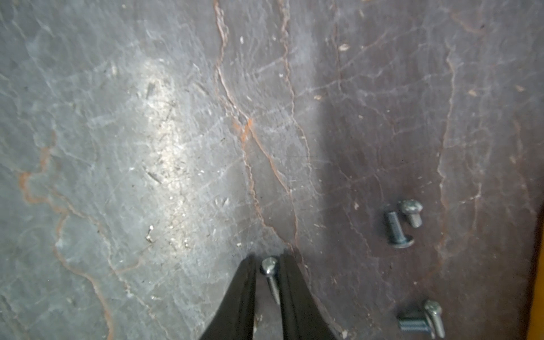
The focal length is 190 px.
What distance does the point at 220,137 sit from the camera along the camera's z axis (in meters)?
0.088

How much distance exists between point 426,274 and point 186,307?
132mm

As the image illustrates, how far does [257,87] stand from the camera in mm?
85

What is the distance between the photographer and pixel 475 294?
0.363 ft

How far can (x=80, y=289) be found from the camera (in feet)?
0.310

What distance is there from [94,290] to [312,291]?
0.366 feet

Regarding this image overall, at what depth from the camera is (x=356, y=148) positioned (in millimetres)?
92

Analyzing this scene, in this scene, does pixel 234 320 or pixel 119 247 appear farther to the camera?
pixel 119 247

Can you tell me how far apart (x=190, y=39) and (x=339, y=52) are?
0.065 m

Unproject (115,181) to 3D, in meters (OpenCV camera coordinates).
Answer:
(-0.070, 0.007, 0.088)

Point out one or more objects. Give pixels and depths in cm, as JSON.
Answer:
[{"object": "desktop", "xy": [147, 147], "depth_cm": 8.6}]

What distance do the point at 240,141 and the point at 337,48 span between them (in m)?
0.058

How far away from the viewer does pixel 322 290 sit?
104mm

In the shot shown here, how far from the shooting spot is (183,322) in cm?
10.1

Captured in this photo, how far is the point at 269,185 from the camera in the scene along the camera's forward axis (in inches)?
3.65

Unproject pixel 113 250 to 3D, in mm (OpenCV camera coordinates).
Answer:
(-75, 39, 93)

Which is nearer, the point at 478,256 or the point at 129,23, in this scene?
the point at 129,23
